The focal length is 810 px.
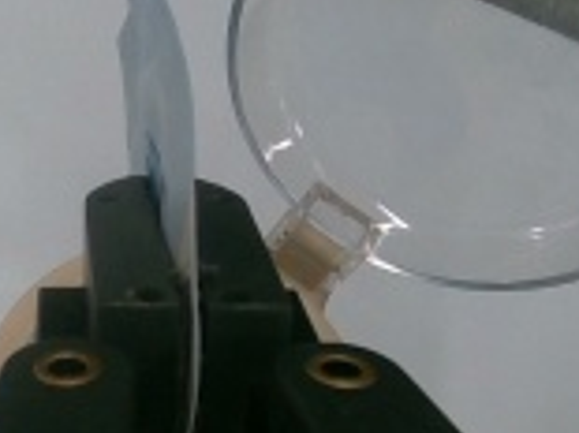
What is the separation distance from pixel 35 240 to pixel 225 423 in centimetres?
18.5

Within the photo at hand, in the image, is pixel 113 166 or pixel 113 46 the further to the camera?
pixel 113 46

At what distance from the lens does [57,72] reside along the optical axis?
295 mm

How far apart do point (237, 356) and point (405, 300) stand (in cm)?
21.8

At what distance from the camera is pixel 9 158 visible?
0.27m

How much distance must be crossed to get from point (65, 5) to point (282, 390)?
0.27 meters

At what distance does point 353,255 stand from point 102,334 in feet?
0.29

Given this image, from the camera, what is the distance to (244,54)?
0.486 feet

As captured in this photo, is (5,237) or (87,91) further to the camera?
(87,91)

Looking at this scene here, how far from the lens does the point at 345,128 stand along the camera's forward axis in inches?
6.39

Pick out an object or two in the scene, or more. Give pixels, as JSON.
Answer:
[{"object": "clear cup", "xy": [498, 50]}]

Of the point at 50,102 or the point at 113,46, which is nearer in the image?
the point at 50,102

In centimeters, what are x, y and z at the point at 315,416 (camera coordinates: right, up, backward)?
(0.2, -1.8, -7.3)

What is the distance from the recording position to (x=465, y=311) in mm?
311

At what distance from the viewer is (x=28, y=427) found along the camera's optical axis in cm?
6.6

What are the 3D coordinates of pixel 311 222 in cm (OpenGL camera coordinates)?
(0.4, -0.1, -16.9)

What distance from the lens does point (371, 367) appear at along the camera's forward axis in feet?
0.27

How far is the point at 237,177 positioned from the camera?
0.992ft
